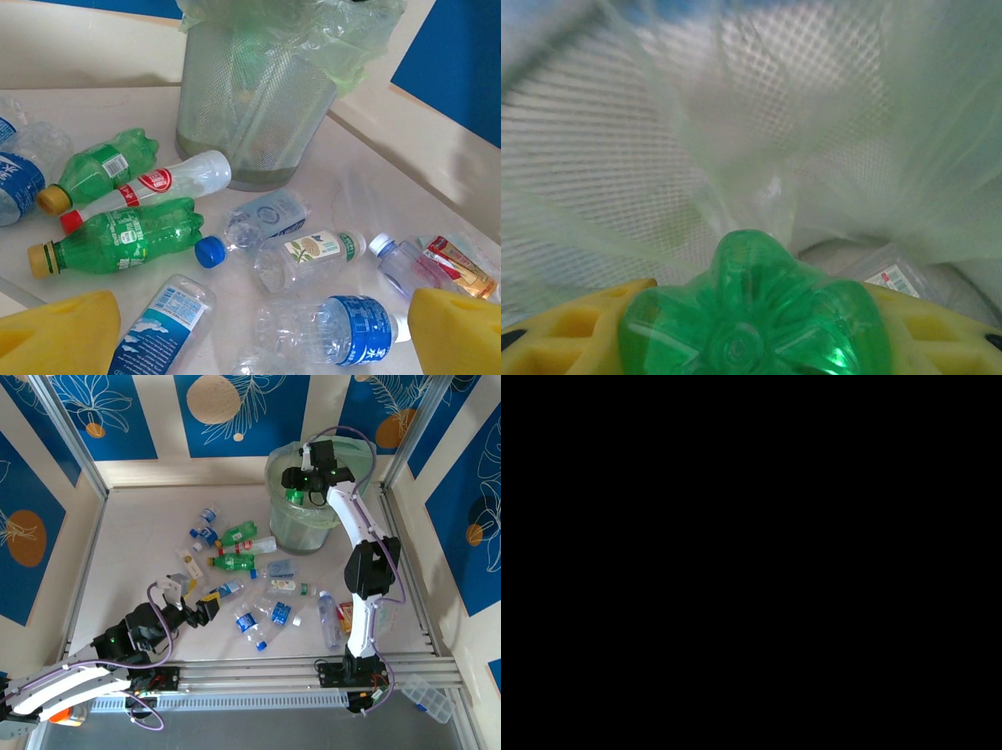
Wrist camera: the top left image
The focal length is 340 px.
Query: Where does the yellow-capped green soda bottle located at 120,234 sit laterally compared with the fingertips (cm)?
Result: left 13.1 centimetres
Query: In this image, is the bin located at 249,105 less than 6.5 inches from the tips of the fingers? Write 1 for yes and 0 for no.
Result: 0
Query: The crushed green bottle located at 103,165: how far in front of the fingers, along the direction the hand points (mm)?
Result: approximately 278 millimetres
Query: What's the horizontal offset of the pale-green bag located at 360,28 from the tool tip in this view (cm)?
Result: right 10.5 centimetres
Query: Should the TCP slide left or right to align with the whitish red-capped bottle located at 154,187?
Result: left
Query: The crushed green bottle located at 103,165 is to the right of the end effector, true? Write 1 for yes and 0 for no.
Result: 0
